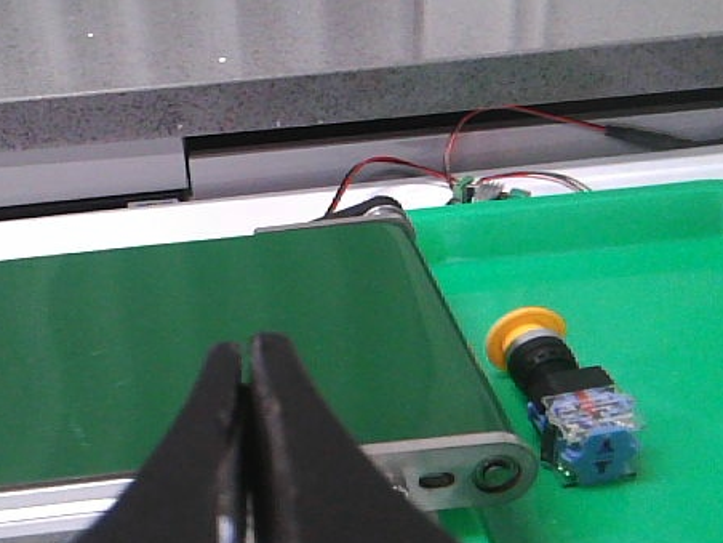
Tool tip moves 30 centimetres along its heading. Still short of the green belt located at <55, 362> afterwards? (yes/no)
no

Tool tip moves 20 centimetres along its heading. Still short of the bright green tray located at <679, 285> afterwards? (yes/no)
yes

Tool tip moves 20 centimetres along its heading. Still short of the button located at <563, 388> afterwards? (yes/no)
no

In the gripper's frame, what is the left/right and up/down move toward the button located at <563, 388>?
To line the gripper up with the button located at <563, 388> in its own frame, it should move 12.9 centimetres to the right and 11.9 centimetres down.

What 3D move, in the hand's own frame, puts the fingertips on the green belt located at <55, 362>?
The TCP reaches the green belt located at <55, 362> after a tool-frame translation of 7.6 centimetres to the left, 10.3 centimetres down and 16.8 centimetres forward.

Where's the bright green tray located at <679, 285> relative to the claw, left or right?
right

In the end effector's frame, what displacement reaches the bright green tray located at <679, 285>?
Move 23.1 centimetres to the right, 12.6 centimetres down and 27.4 centimetres forward.

